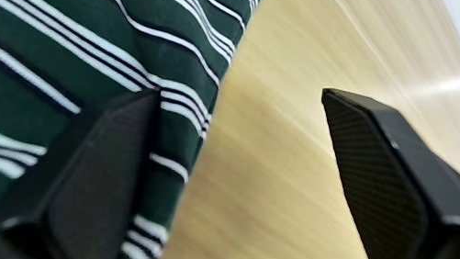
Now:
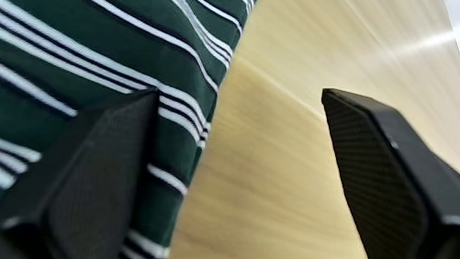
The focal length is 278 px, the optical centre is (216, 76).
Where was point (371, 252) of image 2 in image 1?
on the gripper
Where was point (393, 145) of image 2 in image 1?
on the gripper
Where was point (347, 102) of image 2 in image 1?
on the gripper
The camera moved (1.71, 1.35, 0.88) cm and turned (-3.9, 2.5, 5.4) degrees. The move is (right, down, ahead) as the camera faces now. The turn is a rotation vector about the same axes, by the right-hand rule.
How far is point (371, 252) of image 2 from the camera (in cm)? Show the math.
In image 1: it moves with the camera, so can't triangulate
Estimated depth ≈ 7.0 cm
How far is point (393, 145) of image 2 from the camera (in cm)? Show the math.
In image 1: it moves with the camera, so can't triangulate
Estimated depth ≈ 6.0 cm
